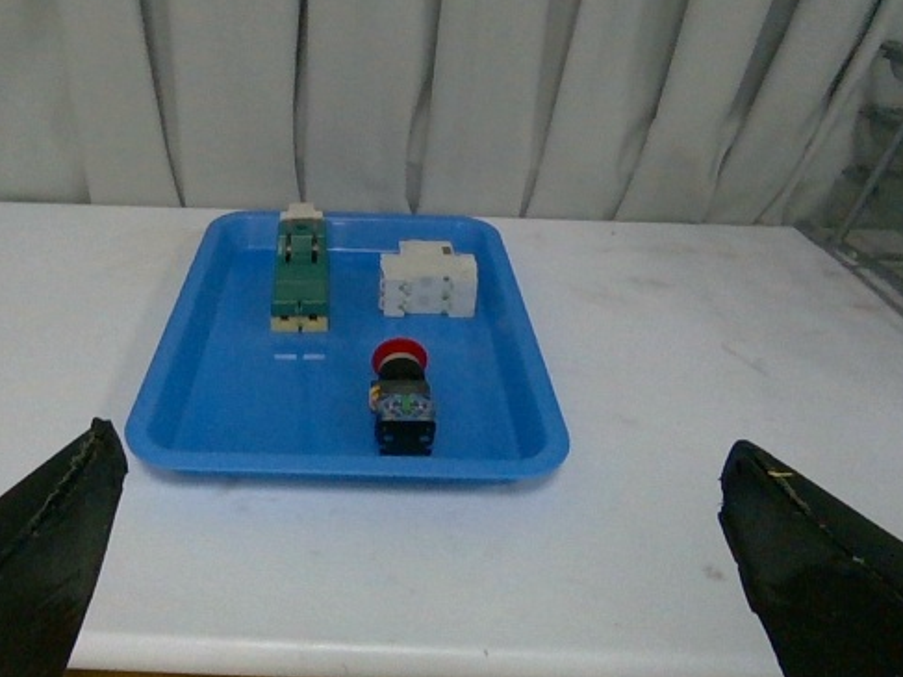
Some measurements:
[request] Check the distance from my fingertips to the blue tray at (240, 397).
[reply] 16.5 inches
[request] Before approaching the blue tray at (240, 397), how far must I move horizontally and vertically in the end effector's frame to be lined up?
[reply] left by 3.1 inches and down by 10.1 inches
